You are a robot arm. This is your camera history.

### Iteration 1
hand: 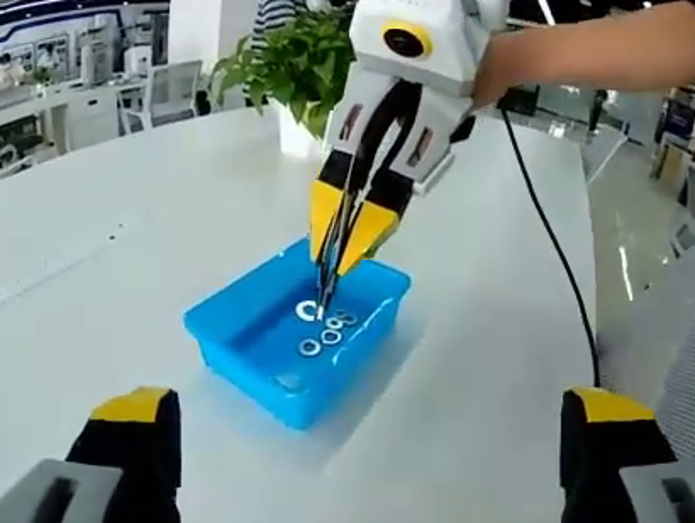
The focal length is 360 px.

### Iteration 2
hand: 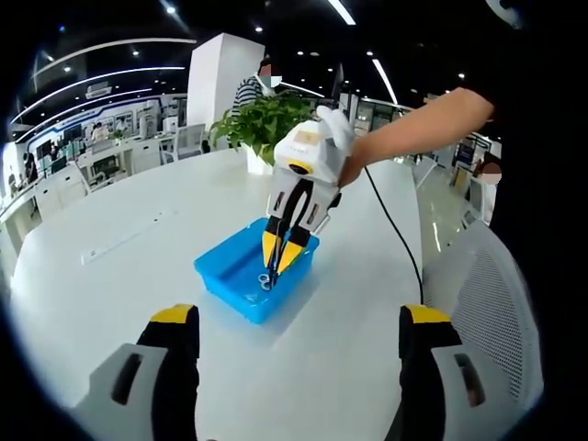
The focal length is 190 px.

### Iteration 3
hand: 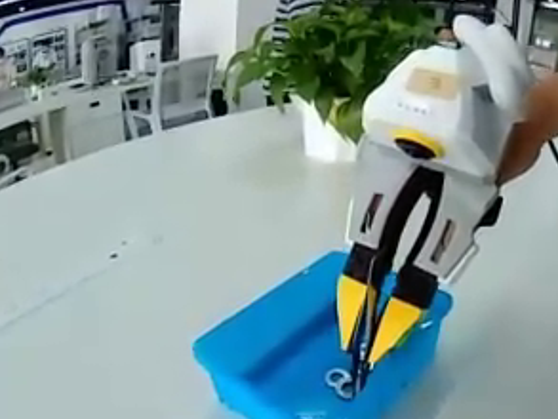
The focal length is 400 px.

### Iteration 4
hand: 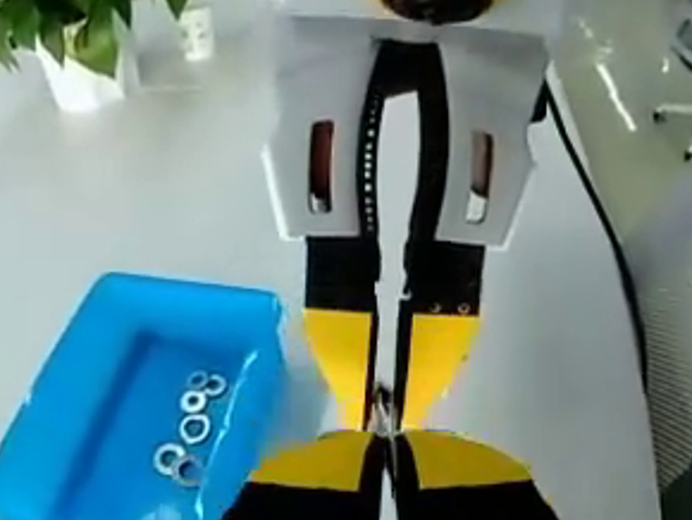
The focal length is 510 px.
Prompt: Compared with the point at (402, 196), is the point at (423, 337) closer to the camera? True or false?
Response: true

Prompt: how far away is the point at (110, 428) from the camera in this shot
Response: approximately 10.4 inches

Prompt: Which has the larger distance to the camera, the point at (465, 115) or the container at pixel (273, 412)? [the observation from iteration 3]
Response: the container at pixel (273, 412)

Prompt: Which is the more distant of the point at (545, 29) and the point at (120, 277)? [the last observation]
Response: the point at (120, 277)

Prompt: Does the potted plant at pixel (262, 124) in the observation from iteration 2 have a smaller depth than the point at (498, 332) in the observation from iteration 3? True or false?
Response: false

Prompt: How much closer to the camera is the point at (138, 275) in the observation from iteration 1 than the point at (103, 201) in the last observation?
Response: 2.7 inches

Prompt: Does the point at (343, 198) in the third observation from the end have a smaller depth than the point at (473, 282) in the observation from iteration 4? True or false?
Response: false

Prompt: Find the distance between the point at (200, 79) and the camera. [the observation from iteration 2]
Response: approximately 93.5 inches

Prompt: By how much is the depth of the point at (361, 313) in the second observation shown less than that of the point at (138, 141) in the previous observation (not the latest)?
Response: 31.4 inches

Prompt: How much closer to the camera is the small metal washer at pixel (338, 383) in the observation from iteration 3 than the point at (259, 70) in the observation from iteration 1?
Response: 13.0 inches

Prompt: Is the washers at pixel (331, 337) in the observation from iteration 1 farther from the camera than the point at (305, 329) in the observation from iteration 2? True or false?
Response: true

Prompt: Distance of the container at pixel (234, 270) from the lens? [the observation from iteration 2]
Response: approximately 11.9 inches

